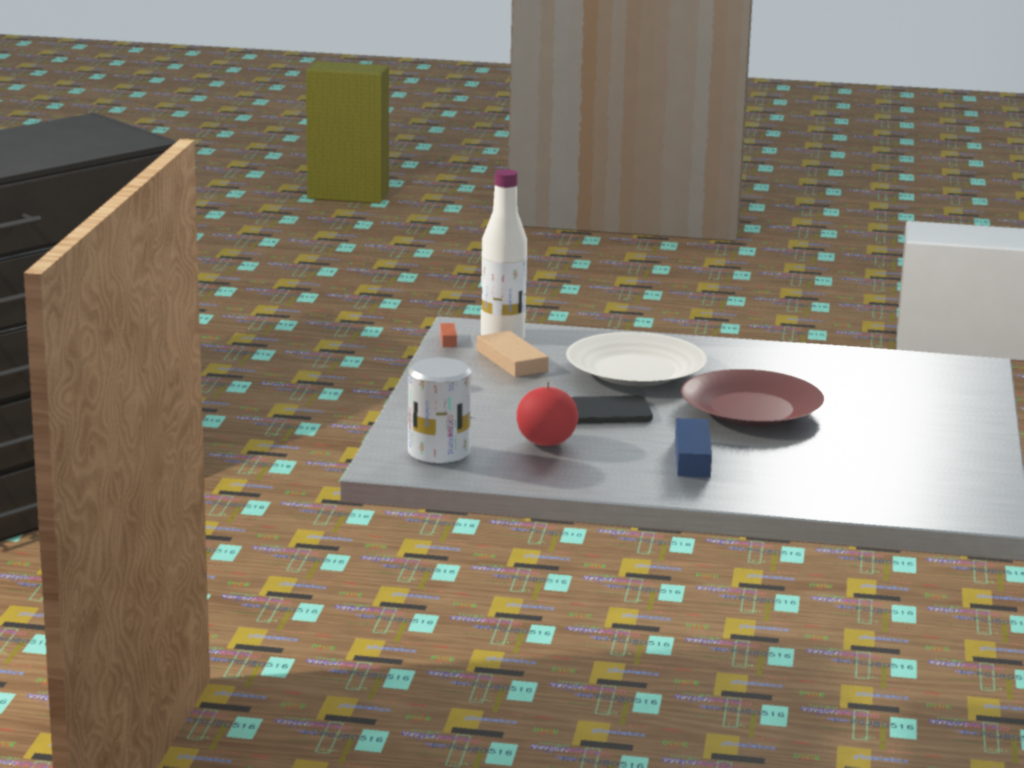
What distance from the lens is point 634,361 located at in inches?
119.05

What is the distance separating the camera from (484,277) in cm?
307.1

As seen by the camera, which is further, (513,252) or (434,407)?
(513,252)

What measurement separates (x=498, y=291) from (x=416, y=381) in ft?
1.397

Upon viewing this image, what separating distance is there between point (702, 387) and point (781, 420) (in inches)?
5.83

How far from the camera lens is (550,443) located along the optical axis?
2.737 m

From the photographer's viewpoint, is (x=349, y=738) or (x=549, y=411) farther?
(x=349, y=738)

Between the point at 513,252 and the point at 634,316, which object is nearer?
the point at 513,252

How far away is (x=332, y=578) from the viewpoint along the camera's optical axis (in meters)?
3.804

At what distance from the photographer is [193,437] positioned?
10.751 feet

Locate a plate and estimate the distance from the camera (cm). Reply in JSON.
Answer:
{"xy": [752, 396], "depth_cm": 291.3}

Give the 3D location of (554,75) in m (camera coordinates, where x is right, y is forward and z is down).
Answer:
(0.103, 5.527, -0.745)

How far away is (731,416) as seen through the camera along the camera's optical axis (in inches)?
112.11

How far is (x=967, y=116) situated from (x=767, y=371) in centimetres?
407.8

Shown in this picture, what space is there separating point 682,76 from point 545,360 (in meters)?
2.616

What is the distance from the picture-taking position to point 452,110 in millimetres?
6756

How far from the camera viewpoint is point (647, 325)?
5015mm

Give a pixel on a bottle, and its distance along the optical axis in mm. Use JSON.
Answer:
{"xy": [504, 262], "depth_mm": 3048}

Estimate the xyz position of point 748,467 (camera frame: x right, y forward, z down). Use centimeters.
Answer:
(28.0, 270.7, 9.9)
